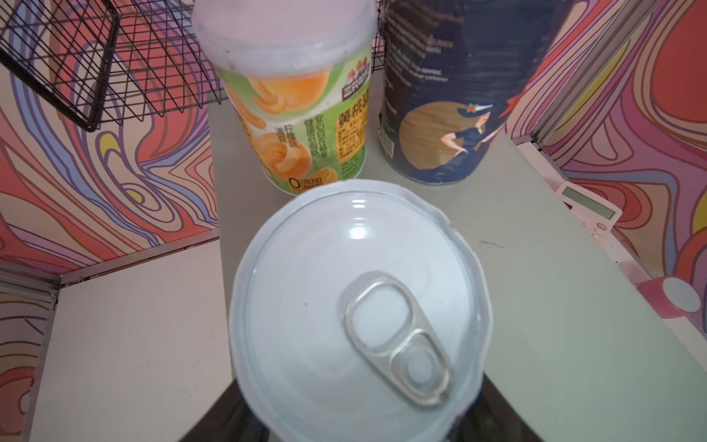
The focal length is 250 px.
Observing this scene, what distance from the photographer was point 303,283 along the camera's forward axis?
0.074 meters

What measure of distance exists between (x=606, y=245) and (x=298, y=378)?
71.3cm

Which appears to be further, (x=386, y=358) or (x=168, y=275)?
(x=168, y=275)

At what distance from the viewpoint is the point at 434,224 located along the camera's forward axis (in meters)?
0.084

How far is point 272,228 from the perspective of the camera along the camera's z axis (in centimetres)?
8.1

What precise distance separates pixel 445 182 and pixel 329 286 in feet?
0.383

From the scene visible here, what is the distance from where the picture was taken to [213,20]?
0.301ft

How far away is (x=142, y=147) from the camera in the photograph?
14.82 inches

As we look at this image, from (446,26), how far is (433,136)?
49 millimetres

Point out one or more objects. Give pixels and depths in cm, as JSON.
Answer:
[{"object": "white-lidded peach can", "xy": [302, 126], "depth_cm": 11.3}, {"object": "navy tomato can", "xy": [451, 114], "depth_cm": 12.2}]

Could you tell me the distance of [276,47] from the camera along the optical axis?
8.9cm

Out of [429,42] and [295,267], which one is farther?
[429,42]

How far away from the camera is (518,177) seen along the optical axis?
16.6 centimetres

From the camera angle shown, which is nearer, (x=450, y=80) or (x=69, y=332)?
(x=450, y=80)

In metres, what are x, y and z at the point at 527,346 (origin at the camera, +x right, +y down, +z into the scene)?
(0.085, 0.059, 0.121)

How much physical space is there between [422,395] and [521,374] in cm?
8.5

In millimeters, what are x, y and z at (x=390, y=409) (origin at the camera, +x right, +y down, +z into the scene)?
(9, 45, 61)

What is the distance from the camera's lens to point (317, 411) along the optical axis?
0.060m
